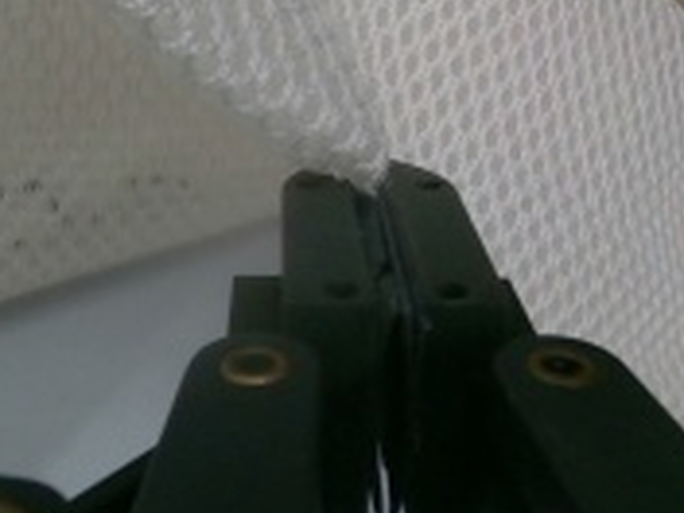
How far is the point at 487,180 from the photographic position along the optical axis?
13.4 cm

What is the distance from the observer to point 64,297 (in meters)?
0.139

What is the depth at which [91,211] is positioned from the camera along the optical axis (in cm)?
13.6

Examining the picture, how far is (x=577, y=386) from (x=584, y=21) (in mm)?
100

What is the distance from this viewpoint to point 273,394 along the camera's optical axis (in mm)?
68

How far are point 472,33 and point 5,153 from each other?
0.245 feet

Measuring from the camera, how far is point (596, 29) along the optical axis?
0.505 feet

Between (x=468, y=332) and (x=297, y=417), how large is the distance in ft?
0.065

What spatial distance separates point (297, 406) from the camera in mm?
66

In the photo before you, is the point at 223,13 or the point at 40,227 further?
the point at 40,227

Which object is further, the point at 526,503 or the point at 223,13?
the point at 223,13

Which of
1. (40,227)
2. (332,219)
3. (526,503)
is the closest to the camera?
(526,503)

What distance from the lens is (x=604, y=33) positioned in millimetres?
155

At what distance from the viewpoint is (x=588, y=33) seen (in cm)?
15.2

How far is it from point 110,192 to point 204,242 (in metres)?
0.023

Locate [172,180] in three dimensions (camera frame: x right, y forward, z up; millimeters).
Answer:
(-29, 142, 13)

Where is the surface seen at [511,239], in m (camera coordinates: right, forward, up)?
(0.026, 0.135, 0.003)

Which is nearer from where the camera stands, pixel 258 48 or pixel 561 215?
pixel 258 48

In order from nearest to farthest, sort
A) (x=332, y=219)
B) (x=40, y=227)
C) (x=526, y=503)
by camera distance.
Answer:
(x=526, y=503), (x=332, y=219), (x=40, y=227)

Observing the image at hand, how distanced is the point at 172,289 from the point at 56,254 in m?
0.021

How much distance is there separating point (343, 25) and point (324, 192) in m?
0.032

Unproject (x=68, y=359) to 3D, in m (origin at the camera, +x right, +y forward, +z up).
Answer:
(-0.046, 0.141, -0.017)

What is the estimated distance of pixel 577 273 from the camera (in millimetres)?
143
